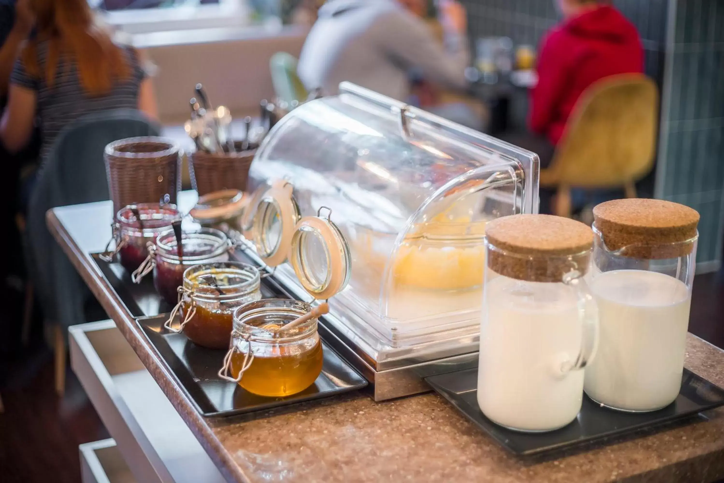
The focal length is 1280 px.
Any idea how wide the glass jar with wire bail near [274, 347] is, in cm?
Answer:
About 11 cm.
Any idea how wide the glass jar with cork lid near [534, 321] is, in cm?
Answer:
About 11 cm.
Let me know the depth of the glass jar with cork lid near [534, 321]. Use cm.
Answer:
125 cm from the camera.
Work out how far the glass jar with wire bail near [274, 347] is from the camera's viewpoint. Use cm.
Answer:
135 cm, roughly.
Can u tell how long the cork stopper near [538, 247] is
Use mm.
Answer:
I'd guess 101 mm.
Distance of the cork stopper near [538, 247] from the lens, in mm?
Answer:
Approximately 1238 mm.
